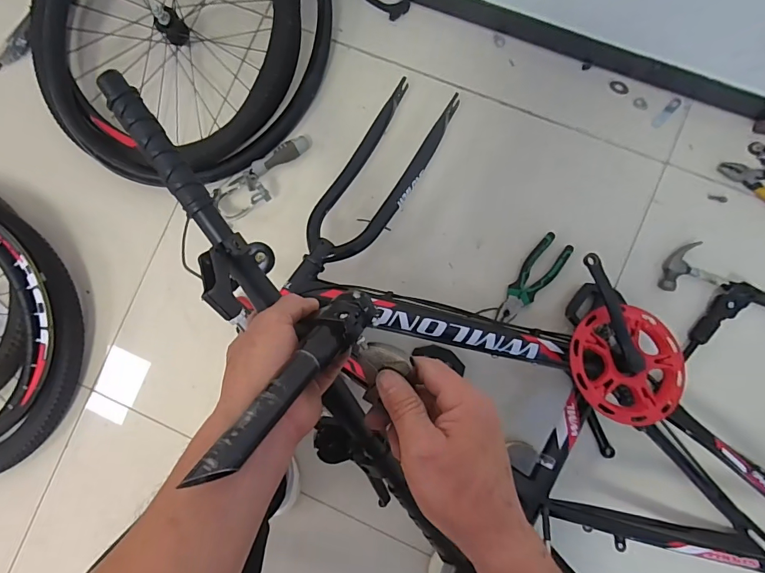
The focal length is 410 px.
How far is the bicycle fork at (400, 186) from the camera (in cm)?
67.2
